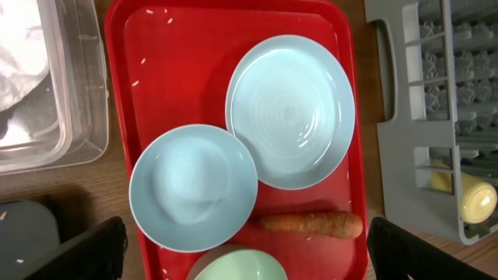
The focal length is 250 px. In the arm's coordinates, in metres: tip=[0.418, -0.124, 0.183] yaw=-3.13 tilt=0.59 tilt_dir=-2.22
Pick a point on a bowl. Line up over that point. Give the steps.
Bowl: pixel (194, 180)
Spot straight below the gripper: (181, 170)
Offset right in the picture ≈ 0.015 m
Offset up in the picture ≈ -0.010 m
Picture right, in the arm's axes = (cos(yaw), sin(yaw)) = (cos(-3.13), sin(-3.13)) = (-1.000, -0.012)
Picture up, in the arm's axes = (-sin(yaw), cos(yaw)) = (0.012, -1.000)
Move = offset right · picture right + offset up · picture up = 0.015 · (-1.000, -0.012) + (-0.010) · (0.012, -1.000) = (-0.015, 0.010) m
Target = tip + move = (0.418, -0.124) + (-0.015, 0.010) = (0.403, -0.114) m
Length of the move = √((-0.015)² + 0.010²) = 0.018 m
Already lined up (within 0.02 m)? 0.018 < 0.02, so yes
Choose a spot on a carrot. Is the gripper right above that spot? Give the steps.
Carrot: pixel (339, 225)
Spot straight below the gripper: (181, 170)
Offset right in the picture ≈ 0.194 m
Offset up in the picture ≈ -0.073 m
Picture right, in the arm's axes = (cos(yaw), sin(yaw)) = (cos(-3.13), sin(-3.13)) = (-1.000, -0.012)
Picture up, in the arm's axes = (-sin(yaw), cos(yaw)) = (0.012, -1.000)
Move = offset right · picture right + offset up · picture up = 0.194 · (-1.000, -0.012) + (-0.073) · (0.012, -1.000) = (-0.195, 0.071) m
Target = tip + move = (0.418, -0.124) + (-0.195, 0.071) = (0.223, -0.053) m
Length of the move = √((-0.195)² + 0.071²) = 0.208 m
Lined up (within 0.02 m)? 0.208 ≥ 0.02, so no
